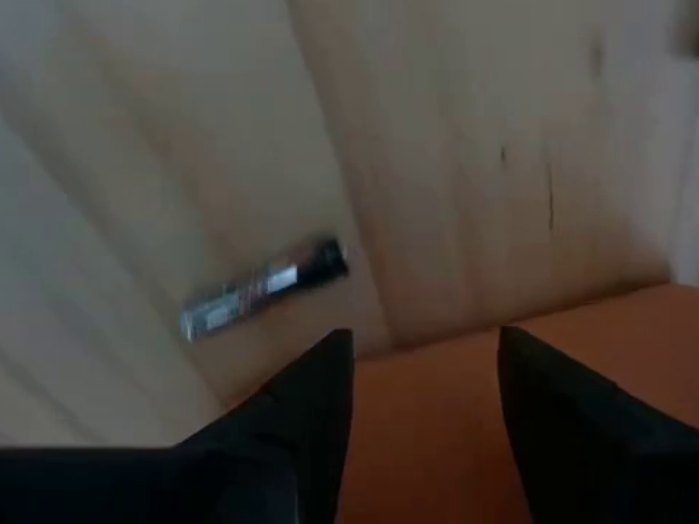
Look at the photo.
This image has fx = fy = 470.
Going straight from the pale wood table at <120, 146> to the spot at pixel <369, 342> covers 8.4 cm.
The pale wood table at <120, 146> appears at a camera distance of 9.8 cm.
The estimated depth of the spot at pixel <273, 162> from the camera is 10.6 cm.
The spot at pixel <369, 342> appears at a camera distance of 14.3 cm.
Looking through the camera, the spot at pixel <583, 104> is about 11.4 cm away.
